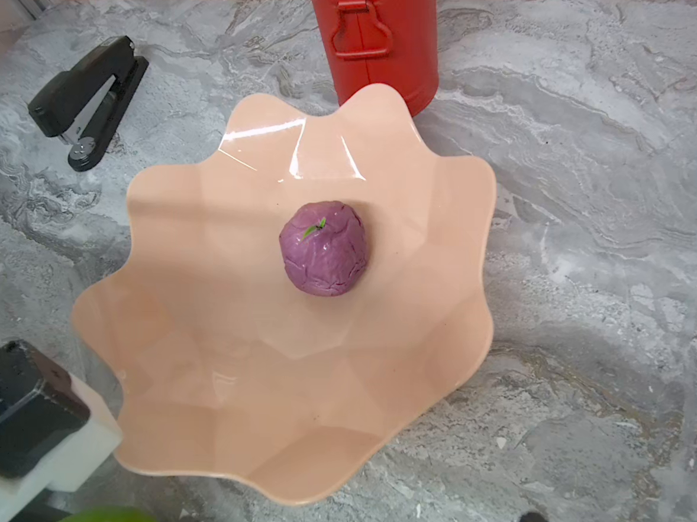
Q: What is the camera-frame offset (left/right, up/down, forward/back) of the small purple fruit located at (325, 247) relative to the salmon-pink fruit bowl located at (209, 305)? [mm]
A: right by 87mm, then up by 32mm, then back by 53mm
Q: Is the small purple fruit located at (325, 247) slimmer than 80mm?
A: yes
